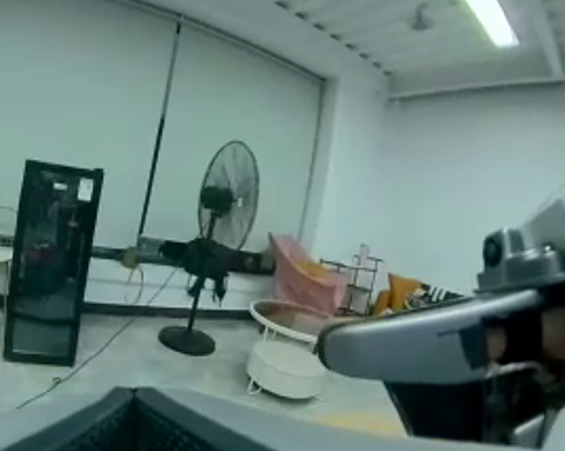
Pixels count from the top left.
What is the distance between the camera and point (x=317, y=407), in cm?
183.7 centimeters
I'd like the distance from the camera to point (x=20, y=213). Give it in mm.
1093 millimeters
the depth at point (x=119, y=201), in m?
2.350 meters
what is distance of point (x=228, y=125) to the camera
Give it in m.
2.947 meters
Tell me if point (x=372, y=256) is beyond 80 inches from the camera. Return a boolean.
True
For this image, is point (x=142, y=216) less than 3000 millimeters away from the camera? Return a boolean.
True
